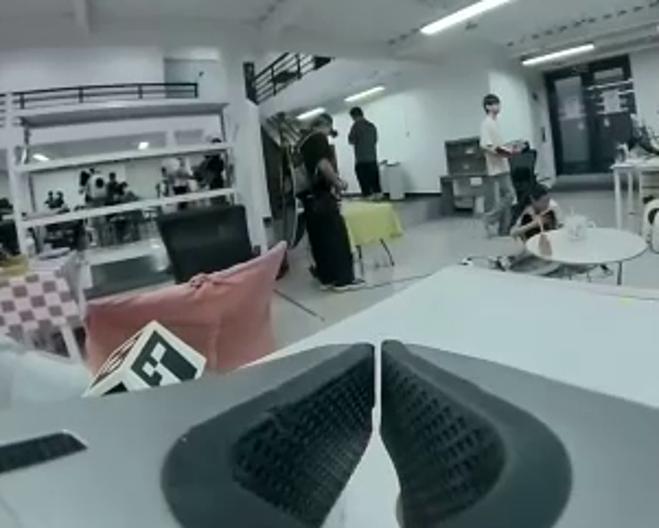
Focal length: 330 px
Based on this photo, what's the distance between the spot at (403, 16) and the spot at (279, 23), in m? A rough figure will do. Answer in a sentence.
The vector from the spot at (403, 16) to the spot at (279, 23) has a length of 1.7 m.
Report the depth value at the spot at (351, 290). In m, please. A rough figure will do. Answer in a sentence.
Along the camera's viewing axis, the spot at (351, 290) is 3.2 m out.
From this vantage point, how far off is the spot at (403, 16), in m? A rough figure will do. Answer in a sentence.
The distance from the camera to the spot at (403, 16) comes out to 3.4 m.
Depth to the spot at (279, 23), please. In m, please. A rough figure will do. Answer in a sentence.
The estimated depth of the spot at (279, 23) from the camera is 3.0 m.
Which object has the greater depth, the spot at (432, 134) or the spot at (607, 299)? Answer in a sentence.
When the spot at (432, 134) and the spot at (607, 299) are compared by camera distance, the farther is the spot at (432, 134).
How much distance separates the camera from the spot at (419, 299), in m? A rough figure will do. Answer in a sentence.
The spot at (419, 299) sits 0.8 m from the camera.
